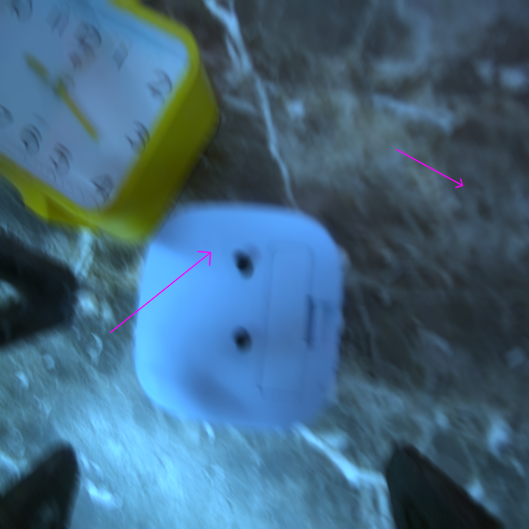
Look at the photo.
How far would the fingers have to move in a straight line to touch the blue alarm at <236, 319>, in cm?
~4.9 centimetres.
